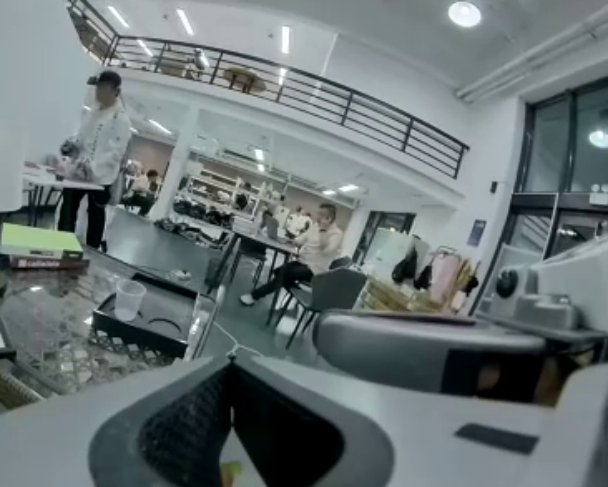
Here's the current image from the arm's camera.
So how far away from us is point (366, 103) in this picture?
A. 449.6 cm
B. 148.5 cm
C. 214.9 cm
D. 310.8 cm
A

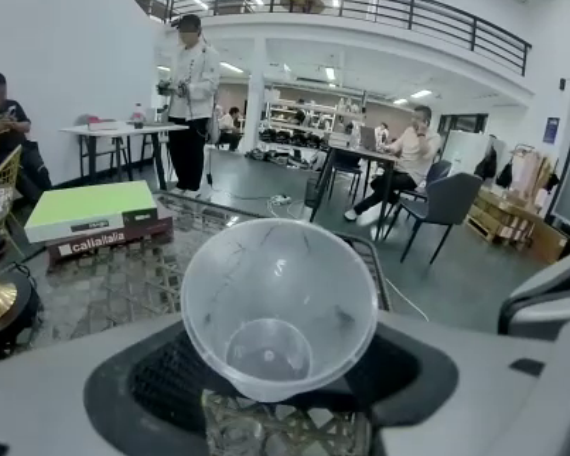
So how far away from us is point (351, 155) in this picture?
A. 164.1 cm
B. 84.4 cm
A

